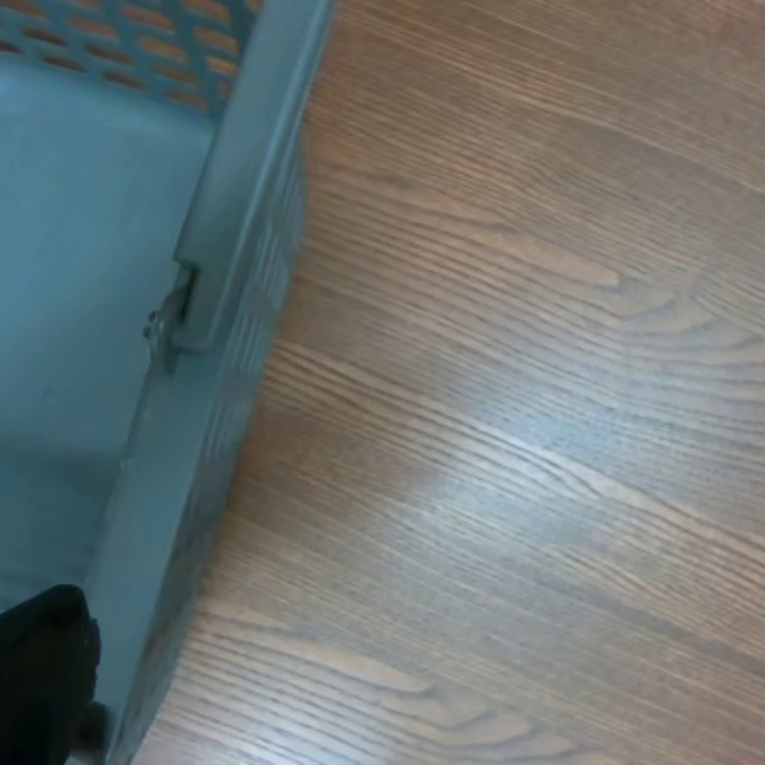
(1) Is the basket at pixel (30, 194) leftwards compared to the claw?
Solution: yes
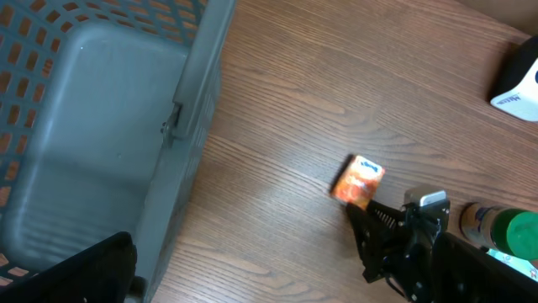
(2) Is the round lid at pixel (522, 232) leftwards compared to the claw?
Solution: no
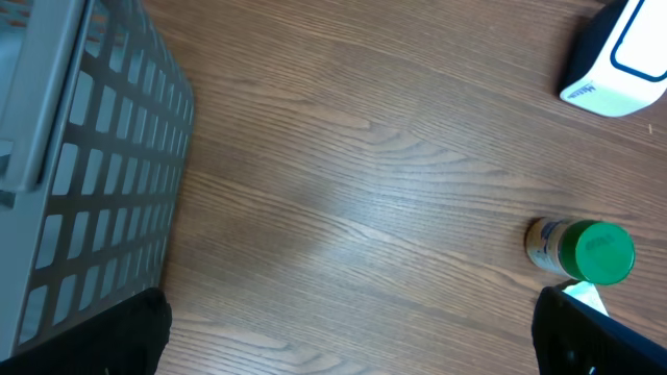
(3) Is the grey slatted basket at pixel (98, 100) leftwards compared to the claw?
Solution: yes
